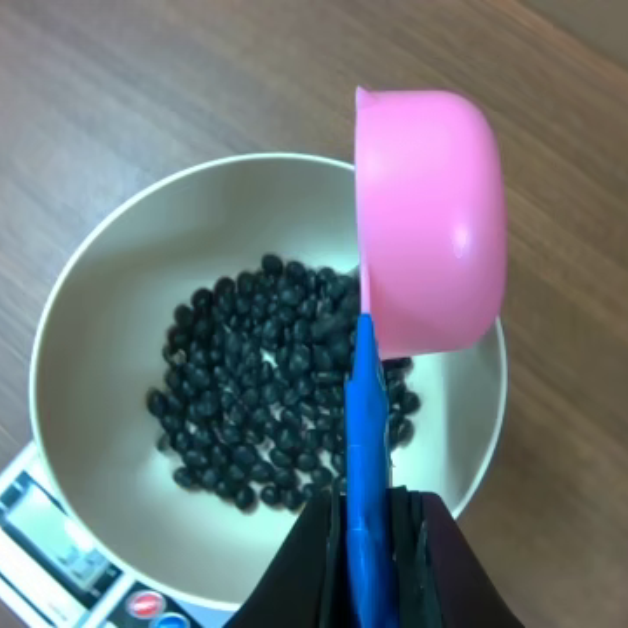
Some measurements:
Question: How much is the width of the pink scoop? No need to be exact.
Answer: 3 centimetres.

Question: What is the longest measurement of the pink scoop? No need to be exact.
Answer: 6 centimetres.

